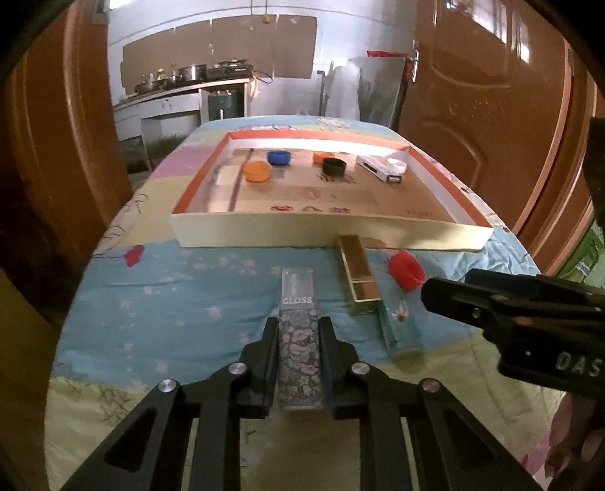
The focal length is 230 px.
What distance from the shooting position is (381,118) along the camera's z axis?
1263 mm

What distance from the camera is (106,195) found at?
0.607 feet

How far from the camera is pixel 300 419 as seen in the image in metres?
0.098

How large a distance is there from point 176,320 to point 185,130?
200.0cm

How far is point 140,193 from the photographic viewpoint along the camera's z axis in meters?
0.227

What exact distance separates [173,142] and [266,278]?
2016 millimetres

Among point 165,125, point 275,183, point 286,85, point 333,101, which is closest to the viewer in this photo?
point 275,183

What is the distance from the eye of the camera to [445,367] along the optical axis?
11.6 cm

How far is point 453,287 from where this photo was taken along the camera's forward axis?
97mm

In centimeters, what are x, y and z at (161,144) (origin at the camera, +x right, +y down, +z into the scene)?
(-117.3, -101.3, 152.2)

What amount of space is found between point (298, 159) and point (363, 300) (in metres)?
0.229

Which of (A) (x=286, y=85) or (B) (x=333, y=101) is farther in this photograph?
(A) (x=286, y=85)

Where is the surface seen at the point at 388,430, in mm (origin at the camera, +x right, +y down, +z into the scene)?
(25, 47, 49)

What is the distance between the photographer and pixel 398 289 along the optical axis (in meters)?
0.150

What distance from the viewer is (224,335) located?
0.417 ft

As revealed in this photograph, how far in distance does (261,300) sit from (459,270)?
174 mm

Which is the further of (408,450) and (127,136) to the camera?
(127,136)

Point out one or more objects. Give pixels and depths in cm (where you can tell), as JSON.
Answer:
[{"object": "red cap", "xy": [407, 270], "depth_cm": 15.1}, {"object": "white cap", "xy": [396, 164], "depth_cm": 29.8}, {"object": "slim floral box marked GLOSS", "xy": [298, 295], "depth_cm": 12.1}, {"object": "white box", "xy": [378, 169], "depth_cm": 26.6}, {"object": "orange cap", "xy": [257, 170], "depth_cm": 23.5}, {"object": "clear box", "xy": [401, 332]}]
